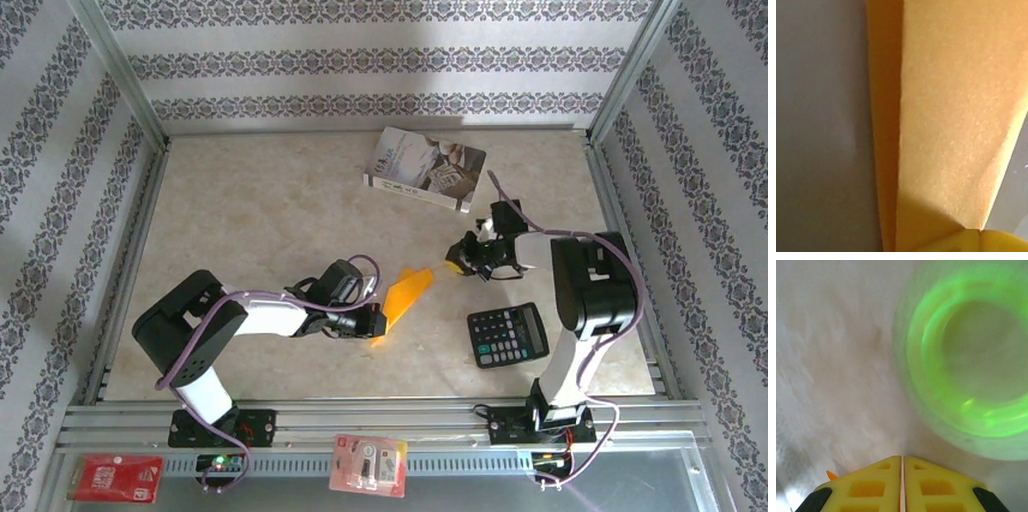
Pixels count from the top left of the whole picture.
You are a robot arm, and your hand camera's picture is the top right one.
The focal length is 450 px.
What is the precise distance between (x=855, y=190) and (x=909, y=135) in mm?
13

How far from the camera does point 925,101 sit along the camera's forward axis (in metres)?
0.08

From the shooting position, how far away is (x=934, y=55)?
7.6 centimetres

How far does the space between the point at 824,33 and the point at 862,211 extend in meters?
0.03

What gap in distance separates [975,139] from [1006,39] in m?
0.02

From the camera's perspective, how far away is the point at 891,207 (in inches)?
3.19

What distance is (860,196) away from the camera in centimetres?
8.0

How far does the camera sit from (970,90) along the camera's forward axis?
0.08m

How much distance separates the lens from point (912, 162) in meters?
0.08

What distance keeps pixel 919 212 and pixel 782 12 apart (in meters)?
0.04

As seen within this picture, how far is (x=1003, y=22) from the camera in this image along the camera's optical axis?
0.08 metres

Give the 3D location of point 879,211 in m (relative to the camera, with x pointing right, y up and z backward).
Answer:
(-0.004, -0.015, -0.082)

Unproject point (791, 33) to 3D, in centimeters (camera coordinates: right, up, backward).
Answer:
(-1.6, 1.3, -6.8)

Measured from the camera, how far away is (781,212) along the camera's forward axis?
0.07m
